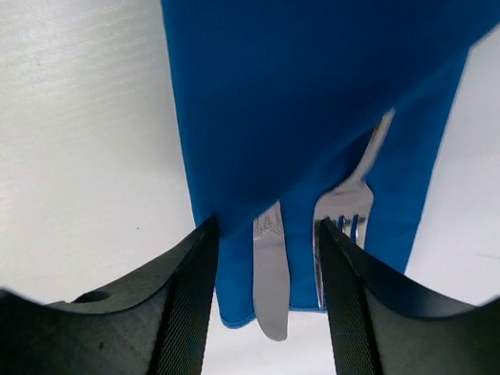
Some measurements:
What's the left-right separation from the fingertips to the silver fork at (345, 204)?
3.4 centimetres right.
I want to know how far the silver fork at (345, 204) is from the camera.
16.2 centimetres.
